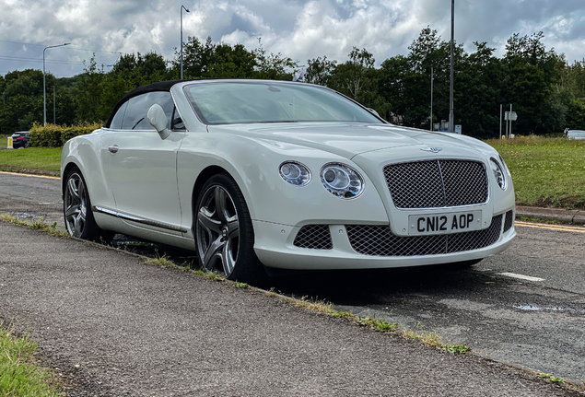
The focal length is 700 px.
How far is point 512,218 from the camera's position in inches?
207

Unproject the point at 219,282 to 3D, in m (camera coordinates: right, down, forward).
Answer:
(-0.47, 0.54, 4.49)

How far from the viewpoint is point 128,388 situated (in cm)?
258

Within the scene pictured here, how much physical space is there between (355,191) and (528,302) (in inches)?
53.8

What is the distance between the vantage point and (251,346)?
3121 millimetres

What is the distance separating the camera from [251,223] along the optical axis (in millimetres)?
4535

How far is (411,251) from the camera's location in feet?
14.6

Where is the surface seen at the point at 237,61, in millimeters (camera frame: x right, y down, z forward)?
(-3937, -9776, 49879)

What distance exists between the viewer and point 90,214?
6639 millimetres

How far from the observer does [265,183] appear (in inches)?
172

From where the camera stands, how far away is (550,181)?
1147 cm

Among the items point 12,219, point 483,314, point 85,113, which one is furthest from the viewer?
point 85,113

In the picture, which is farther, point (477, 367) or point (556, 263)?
point (556, 263)

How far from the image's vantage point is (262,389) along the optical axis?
2585 millimetres

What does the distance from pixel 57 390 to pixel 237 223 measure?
2275 millimetres

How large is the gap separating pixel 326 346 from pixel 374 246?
134 centimetres

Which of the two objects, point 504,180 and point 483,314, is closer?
point 483,314

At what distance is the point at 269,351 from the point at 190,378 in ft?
1.51

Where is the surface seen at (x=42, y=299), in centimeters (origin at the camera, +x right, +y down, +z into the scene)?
(-142, 57, 397)

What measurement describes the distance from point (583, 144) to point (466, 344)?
33.3 metres

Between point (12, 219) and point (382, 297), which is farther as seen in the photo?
point (12, 219)

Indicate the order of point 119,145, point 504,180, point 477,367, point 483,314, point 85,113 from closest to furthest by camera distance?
point 477,367 < point 483,314 < point 504,180 < point 119,145 < point 85,113

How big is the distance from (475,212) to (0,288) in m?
3.05
